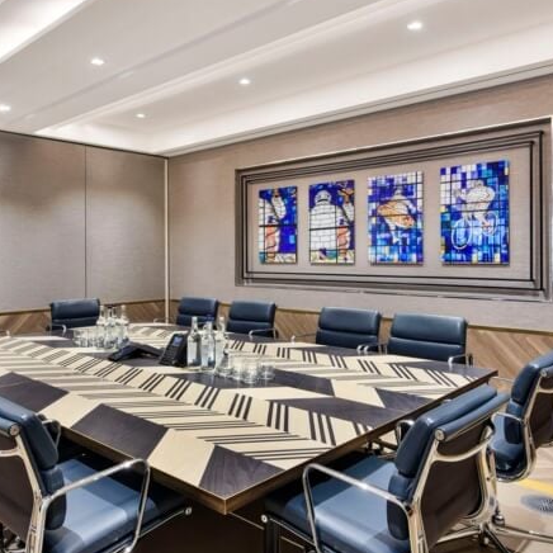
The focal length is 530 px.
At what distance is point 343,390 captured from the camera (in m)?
2.60

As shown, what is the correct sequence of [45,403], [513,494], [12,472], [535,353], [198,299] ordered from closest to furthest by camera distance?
[12,472] < [45,403] < [513,494] < [535,353] < [198,299]

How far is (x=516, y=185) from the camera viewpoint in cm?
427

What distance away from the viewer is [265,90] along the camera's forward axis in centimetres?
533

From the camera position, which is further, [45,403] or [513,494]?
[513,494]

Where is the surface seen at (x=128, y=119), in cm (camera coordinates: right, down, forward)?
(-179, -190, 630)

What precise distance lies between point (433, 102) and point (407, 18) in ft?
3.67

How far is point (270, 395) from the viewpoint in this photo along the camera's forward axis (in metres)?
2.51

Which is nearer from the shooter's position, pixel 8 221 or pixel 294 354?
pixel 294 354

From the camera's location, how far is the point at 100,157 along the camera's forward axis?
6456 millimetres

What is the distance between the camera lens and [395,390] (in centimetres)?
260

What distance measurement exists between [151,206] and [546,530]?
5.67 m

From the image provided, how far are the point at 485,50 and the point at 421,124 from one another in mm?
825

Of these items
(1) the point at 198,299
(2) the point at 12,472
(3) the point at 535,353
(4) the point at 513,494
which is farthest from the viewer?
(1) the point at 198,299

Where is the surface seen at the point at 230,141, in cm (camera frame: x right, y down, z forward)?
(-56, -162, 627)

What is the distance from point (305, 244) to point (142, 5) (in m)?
3.21

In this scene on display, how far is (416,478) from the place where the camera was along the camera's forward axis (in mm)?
1535

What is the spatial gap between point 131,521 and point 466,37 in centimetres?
398

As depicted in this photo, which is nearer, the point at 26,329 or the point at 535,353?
the point at 535,353

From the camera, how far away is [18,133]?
5746mm

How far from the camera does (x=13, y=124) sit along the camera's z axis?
5.45 m

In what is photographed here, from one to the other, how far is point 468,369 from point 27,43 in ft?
11.6

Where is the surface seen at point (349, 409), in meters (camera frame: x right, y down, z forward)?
(0.31, 0.57, 2.30)
